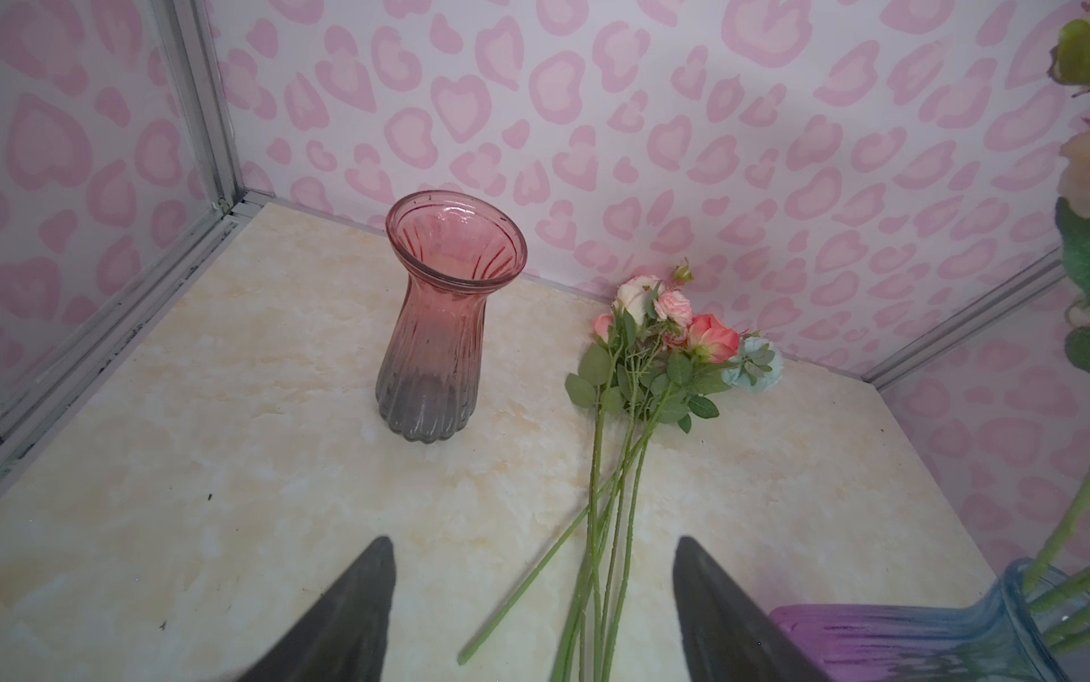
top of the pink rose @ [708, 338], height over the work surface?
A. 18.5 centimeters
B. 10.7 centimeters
B
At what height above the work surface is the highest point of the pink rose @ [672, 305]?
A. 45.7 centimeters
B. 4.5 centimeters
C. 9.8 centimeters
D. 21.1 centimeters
C
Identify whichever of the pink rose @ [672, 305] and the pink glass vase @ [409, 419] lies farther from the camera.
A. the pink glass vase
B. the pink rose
B
